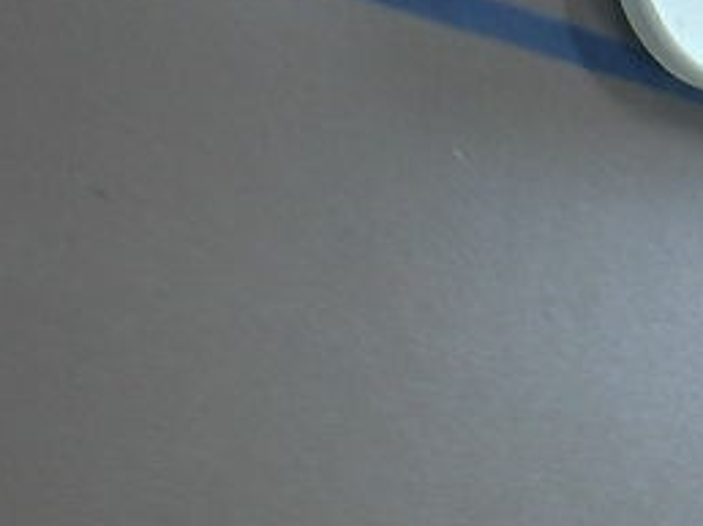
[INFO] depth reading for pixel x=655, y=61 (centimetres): 36.4
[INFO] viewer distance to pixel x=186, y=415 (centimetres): 27.7
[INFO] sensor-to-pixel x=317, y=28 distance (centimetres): 30.9
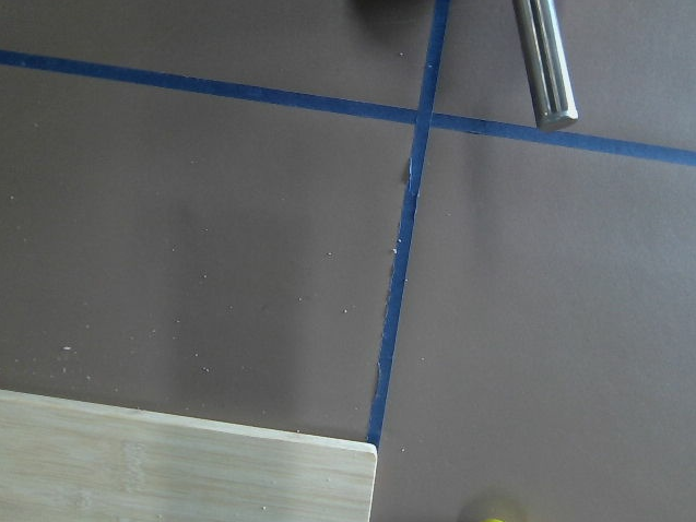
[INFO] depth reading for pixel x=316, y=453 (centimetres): 35.5
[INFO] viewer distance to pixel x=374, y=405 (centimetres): 36.6
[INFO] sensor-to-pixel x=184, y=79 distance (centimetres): 35.7
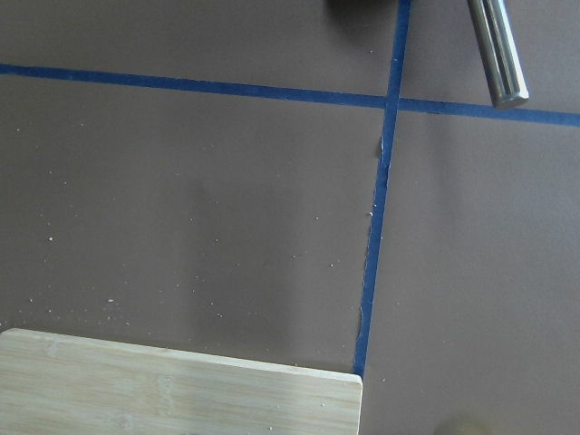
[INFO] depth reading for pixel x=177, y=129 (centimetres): 37.3
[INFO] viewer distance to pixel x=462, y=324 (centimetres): 35.7
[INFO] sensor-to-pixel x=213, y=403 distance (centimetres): 36.4
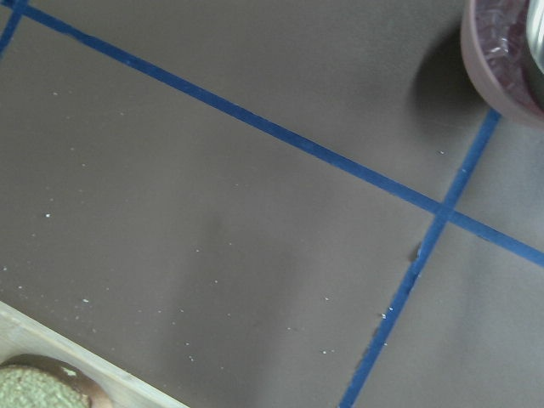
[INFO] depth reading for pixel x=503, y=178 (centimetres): 30.8
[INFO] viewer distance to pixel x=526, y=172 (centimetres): 30.6
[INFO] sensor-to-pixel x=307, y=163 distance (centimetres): 32.1
